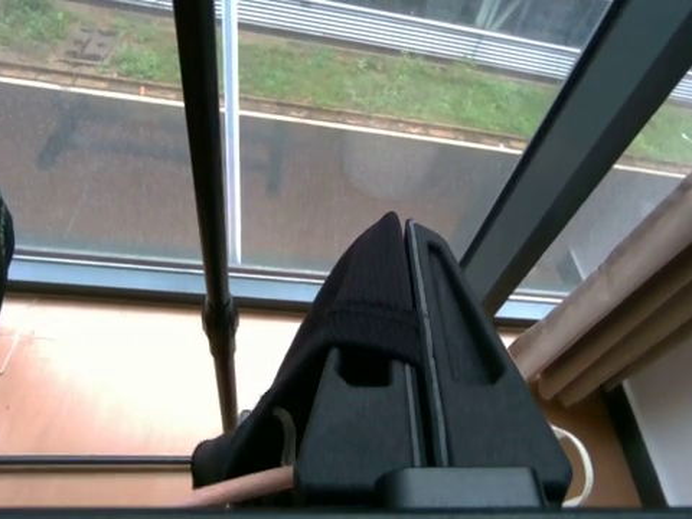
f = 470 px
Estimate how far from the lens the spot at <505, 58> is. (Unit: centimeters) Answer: around 87.4 cm
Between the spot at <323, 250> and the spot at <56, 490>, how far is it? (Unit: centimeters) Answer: around 83.1 cm
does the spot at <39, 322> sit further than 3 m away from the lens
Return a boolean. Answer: false
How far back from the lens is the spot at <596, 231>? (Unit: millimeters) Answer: around 1249 mm
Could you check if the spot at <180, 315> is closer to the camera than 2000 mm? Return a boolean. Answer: true
